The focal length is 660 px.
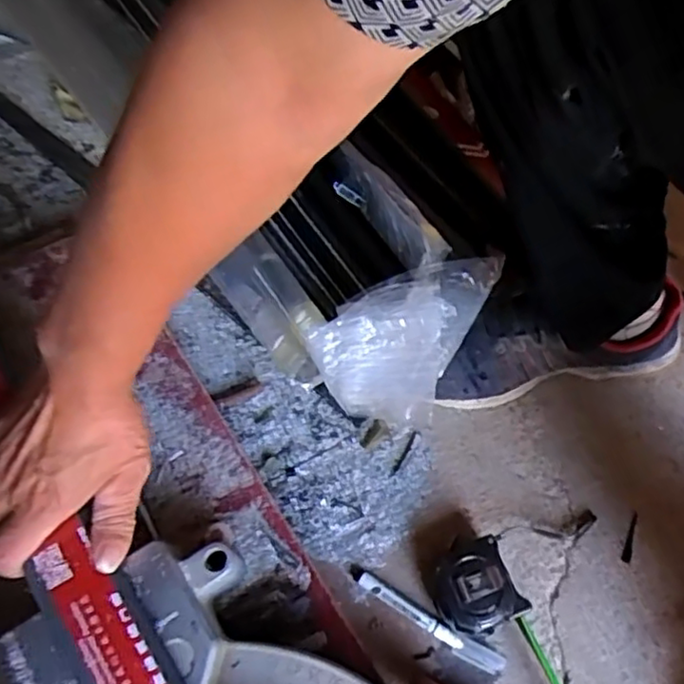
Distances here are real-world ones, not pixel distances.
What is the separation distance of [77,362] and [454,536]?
34.5cm

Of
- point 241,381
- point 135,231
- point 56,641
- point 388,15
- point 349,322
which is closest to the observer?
point 388,15

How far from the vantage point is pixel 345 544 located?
584mm

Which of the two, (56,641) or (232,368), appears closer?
(56,641)

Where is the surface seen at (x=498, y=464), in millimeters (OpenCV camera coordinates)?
(149, 116, 619)

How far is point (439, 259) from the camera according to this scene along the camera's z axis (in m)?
0.602

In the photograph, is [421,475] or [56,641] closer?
[56,641]

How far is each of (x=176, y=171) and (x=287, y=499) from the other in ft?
1.185

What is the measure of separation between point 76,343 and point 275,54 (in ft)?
0.690

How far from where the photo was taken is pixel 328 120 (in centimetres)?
30.6

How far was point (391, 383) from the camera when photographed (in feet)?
1.892

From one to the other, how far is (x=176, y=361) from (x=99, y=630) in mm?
248

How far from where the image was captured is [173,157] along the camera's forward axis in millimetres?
311

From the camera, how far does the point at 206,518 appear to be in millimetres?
555

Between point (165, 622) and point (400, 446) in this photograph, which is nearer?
point (165, 622)

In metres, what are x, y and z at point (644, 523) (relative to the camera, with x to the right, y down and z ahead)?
(0.281, 0.169, 0.594)

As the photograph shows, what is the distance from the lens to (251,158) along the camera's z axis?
1.042 ft

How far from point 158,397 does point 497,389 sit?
31.3 cm

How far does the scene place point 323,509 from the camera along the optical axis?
1.959 ft

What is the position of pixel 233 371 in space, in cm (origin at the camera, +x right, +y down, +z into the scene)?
(-10.3, 2.8, 65.5)

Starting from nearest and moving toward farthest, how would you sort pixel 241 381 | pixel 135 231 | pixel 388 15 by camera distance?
pixel 388 15 < pixel 135 231 < pixel 241 381

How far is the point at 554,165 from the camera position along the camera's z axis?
1.277ft

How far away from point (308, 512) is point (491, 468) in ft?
0.571
